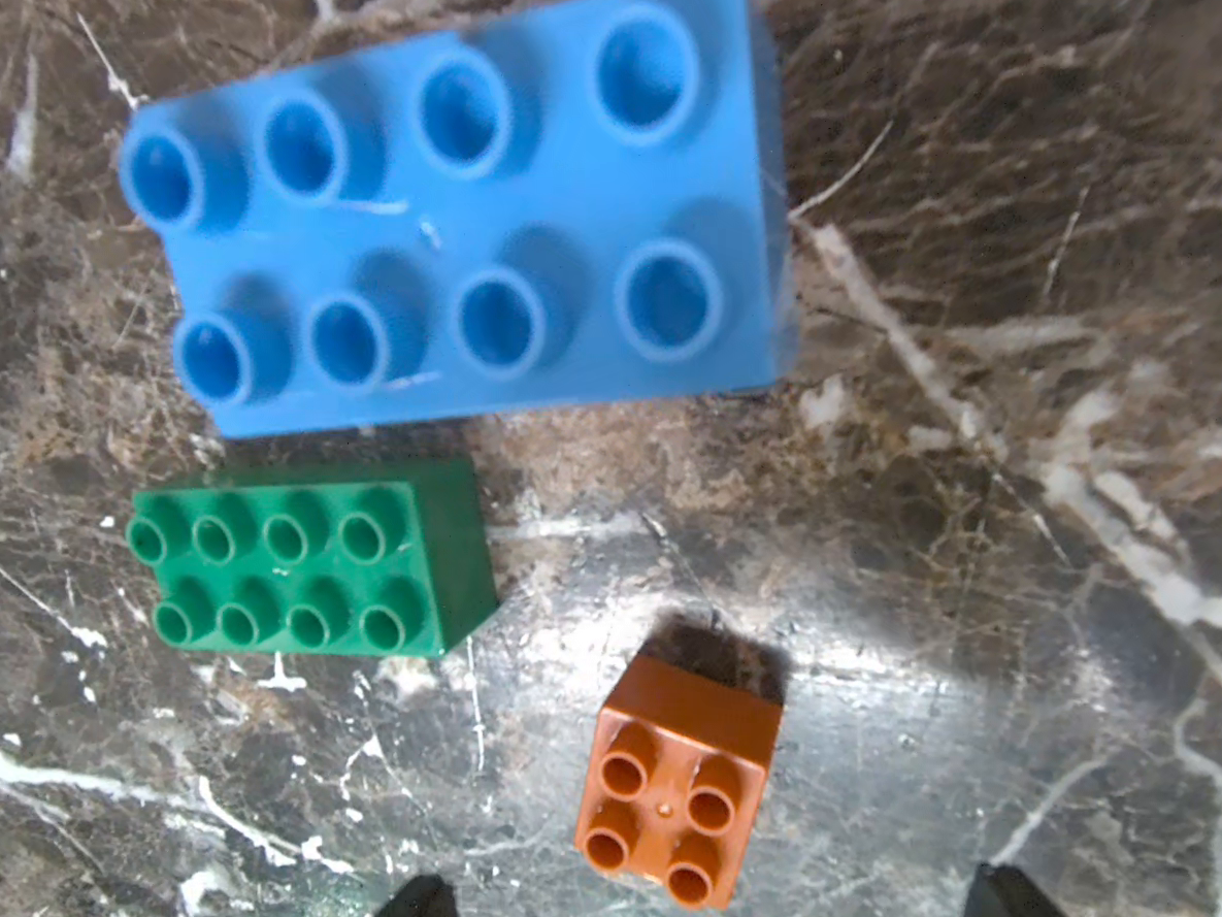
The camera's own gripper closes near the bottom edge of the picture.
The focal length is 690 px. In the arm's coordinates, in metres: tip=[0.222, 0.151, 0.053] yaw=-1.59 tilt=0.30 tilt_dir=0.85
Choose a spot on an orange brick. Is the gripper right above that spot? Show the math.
Orange brick: at (679, 792)
Spot straight below the gripper: (755, 779)
Error right in the image ≈ -0.014 m
Error up in the image ≈ -0.005 m
Image right, in the arm's axes = (cos(yaw), sin(yaw)) = (cos(-1.59), sin(-1.59)) = (-0.019, -1.000)
Image up, in the arm's axes = (-sin(yaw), cos(yaw)) = (1.000, -0.019)
Move = error right × image right + error up × image up = -0.014 × (-0.019, -1.000) + (-0.005) × (1.000, -0.019) = (-0.005, 0.014) m
Target = tip + move = (0.222, 0.151) + (-0.005, 0.014) = (0.217, 0.165) m
Length of the move = √((-0.005)² + 0.014²) = 0.015 m
Lined up (within 0.02 m)? 0.015 < 0.02, so yes
